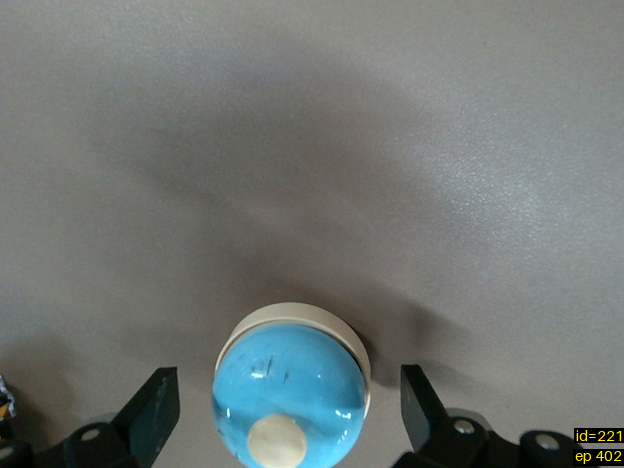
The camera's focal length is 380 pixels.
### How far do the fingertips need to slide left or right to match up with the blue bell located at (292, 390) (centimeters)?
0.3 centimeters right

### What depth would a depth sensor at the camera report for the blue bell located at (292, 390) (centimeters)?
12.6 centimeters

